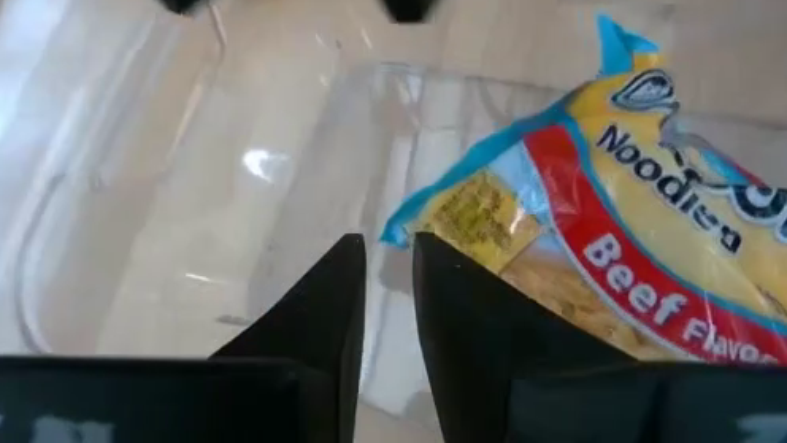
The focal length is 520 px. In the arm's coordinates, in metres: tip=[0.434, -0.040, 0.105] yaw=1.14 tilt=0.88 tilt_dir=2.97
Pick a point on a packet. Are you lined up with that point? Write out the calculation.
Packet: at (676, 254)
Where the gripper would land if it went straight down: (447, 336)
Gap right in the picture ≈ 0.068 m
Gap up in the picture ≈ 0.007 m
Picture right, in the arm's axes = (cos(yaw), sin(yaw)) = (cos(1.14), sin(1.14)) = (0.418, 0.909)
Picture up, in the arm's axes = (-sin(yaw), cos(yaw)) = (-0.909, 0.418)
Move = gap right × picture right + gap up × picture up = 0.068 × (0.418, 0.909) + 0.007 × (-0.909, 0.418) = (0.022, 0.065) m
Target = tip + move = (0.434, -0.040) + (0.022, 0.065) = (0.456, 0.025) m
Distance to move = √(0.022² + 0.065²) = 0.069 m
Lined up (within 0.02 m)? 0.069 ≥ 0.02, so no
